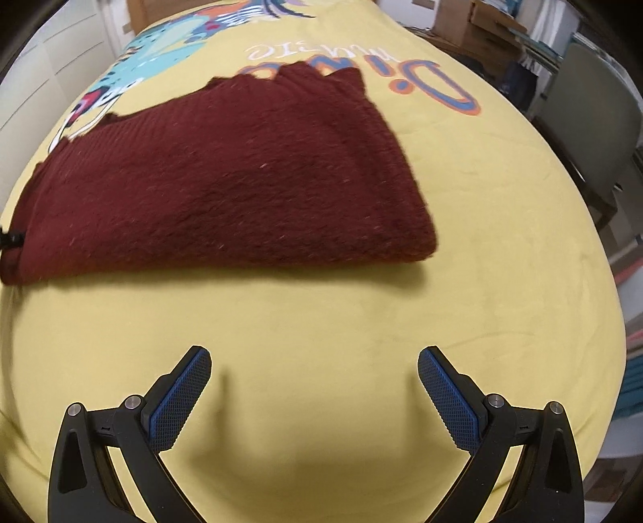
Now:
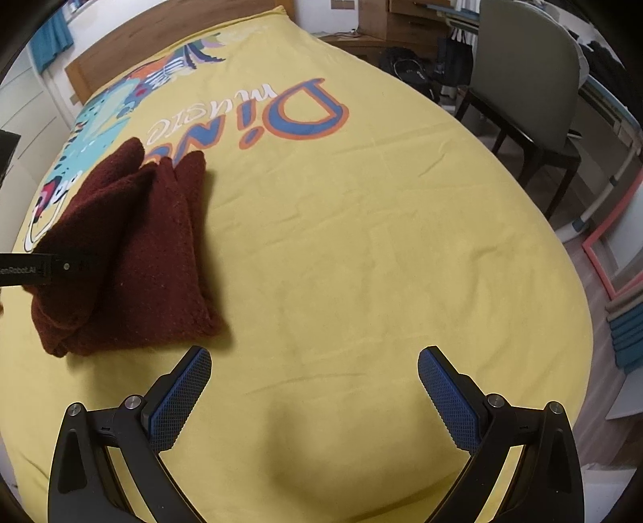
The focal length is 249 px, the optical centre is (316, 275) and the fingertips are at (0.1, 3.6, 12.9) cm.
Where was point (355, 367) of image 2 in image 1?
[529, 326]
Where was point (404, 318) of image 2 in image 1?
[554, 290]
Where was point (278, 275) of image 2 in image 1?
[472, 223]
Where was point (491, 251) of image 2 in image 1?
[587, 258]
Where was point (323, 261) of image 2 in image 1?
[504, 223]
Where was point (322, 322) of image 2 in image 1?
[509, 279]
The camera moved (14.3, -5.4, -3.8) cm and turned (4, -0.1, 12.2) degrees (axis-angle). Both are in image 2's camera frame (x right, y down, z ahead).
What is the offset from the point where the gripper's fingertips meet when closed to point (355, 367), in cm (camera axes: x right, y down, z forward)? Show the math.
Match in image 1: (529, 326)
Lens distortion: too large to triangulate
Depth by eye ≈ 17.0 cm
Right of the camera ≈ 2.8 cm
Down from the camera ≈ 6.6 cm
Offset = (right, down, depth) - fingertips = (2.8, 6.6, 17.0) - (0.1, 3.6, 12.9) = (2.7, 3.0, 4.1) cm
Between the fingers? no
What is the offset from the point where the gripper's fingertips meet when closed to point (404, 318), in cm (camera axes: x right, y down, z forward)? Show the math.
Match in image 1: (554, 290)
Lens distortion: too large to triangulate
Depth by eye ≈ 18.2 cm
Right of the camera ≈ 6.8 cm
Down from the camera ≈ 3.3 cm
Offset = (right, down, depth) - fingertips = (6.8, 3.3, 18.2) - (0.1, 3.6, 12.9) = (6.7, -0.3, 5.3) cm
Between the fingers? no
